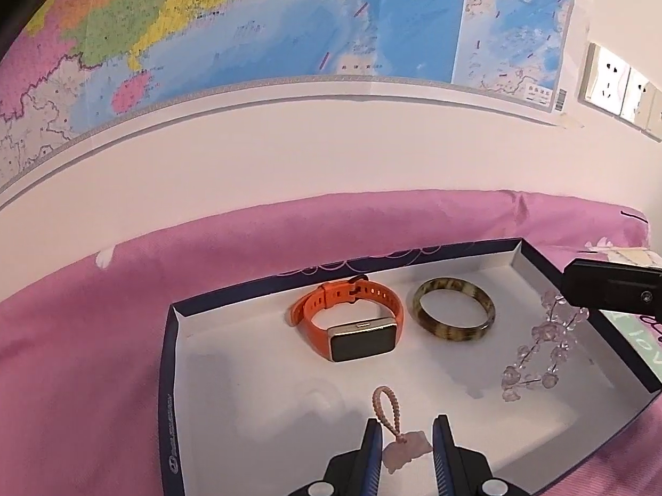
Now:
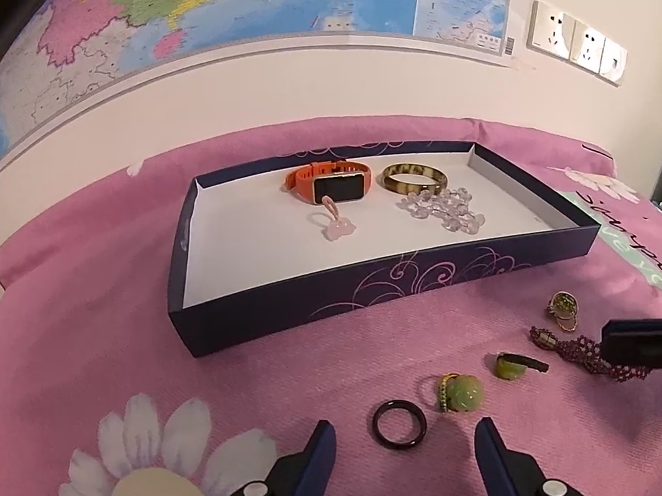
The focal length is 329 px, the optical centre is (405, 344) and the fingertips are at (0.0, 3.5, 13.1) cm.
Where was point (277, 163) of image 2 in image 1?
[279, 284]
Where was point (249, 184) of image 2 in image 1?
[243, 311]
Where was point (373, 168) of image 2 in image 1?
[404, 291]
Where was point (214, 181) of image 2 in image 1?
[198, 308]
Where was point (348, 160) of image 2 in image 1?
[371, 278]
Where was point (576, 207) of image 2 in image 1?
[640, 357]
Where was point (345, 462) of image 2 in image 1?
out of view
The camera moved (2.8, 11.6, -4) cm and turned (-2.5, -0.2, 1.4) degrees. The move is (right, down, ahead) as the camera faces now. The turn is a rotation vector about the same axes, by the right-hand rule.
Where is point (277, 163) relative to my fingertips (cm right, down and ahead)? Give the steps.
Match in image 1: (279, 284)
Lens distortion: too large to triangulate
Depth by eye ≈ 24.9 cm
Right of the camera ≈ -11.5 cm
Down from the camera ≈ -16.3 cm
From the fingertips = (right, down, depth) − fingertips = (-11.5, -16.3, 24.9) − (0.0, 3.5, 13.1) = (-11.5, -19.8, 11.8) cm
Between the fingers? no
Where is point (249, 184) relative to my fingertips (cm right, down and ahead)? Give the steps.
Match in image 1: (243, 311)
Lens distortion: too large to triangulate
Depth by eye ≈ 24.5 cm
Right of the camera ≈ -13.9 cm
Down from the camera ≈ -14.3 cm
From the fingertips = (right, down, depth) − fingertips = (-13.9, -14.3, 24.5) − (0.0, 3.5, 13.1) = (-13.9, -17.8, 11.4) cm
Between the fingers? no
